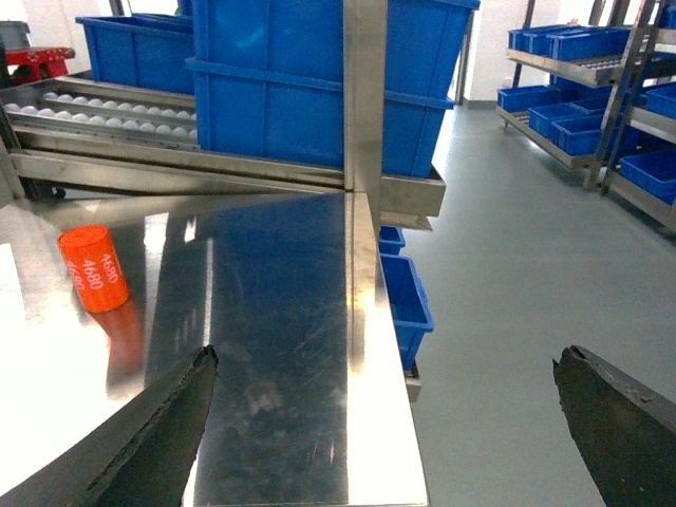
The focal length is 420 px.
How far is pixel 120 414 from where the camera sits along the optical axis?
79 millimetres

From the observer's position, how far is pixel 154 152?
2.514 ft

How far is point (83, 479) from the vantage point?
6.4cm

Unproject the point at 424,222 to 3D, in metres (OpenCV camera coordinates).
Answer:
(0.164, -0.084, 0.876)

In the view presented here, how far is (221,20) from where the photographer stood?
0.703 metres

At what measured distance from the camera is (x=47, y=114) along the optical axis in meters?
0.931

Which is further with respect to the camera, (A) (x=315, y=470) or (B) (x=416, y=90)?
(B) (x=416, y=90)

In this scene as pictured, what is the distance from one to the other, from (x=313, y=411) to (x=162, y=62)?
1.151m

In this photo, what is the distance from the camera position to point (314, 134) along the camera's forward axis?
0.791 m

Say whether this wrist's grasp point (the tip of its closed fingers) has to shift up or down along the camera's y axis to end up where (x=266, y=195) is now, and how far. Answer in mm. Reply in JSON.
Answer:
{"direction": "up", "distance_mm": 140}

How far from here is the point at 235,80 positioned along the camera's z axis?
2.447 feet

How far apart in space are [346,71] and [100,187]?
1.575 ft

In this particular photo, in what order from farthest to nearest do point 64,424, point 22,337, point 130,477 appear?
1. point 22,337
2. point 64,424
3. point 130,477

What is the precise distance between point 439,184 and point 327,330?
0.483 meters

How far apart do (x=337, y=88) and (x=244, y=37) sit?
0.177m

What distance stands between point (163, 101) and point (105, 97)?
0.148m

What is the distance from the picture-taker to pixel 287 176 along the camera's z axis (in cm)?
78.5

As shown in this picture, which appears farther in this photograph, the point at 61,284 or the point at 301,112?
the point at 301,112

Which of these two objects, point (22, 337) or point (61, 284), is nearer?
point (22, 337)

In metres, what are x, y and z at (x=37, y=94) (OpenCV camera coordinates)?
(-0.761, -0.417, 1.042)

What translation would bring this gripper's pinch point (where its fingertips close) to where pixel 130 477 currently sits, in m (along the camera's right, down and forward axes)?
(-0.045, 0.014, -0.030)

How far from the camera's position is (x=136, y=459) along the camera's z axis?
73mm

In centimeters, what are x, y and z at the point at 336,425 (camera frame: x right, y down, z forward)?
(-0.7, 12.7, 32.9)

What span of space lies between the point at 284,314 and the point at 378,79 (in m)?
0.412

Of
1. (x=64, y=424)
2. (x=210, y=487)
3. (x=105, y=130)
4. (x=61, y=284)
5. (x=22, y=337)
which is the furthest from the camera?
(x=105, y=130)

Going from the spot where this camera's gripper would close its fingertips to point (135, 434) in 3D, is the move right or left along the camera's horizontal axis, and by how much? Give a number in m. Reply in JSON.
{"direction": "left", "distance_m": 0.045}

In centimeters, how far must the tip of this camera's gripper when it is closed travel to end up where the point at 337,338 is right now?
32.1
